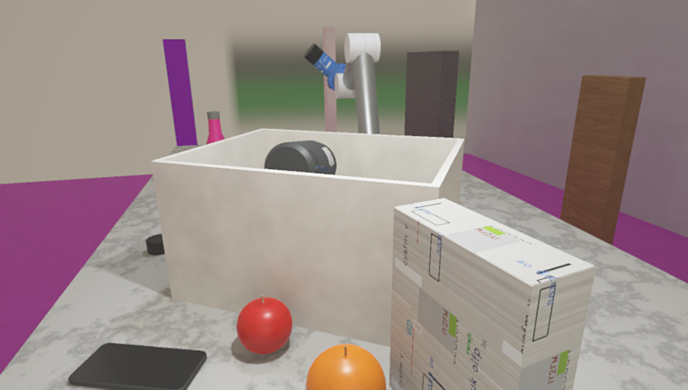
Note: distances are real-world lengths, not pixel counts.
Measure the straight-line distance from the point at (650, 304) to the point at (103, 344). No need to be exact. Say it as you would aloud. Seventy-eight centimetres
Is the phone @ (139, 367) further back in the scene than the point at (242, 249)? No
distance the box @ (482, 304) and the cylinder @ (155, 244)
No need to be exact. Say it as you would aloud. Sixty-seven centimetres
Please tell me the depth of the box @ (482, 304) as seen from the camera. No need to be exact. Say it as you would aloud. Thirty-one centimetres
What distance is the point at (368, 39) from the camera at? No need to be exact. Say it as you would aloud. One hundred five centimetres
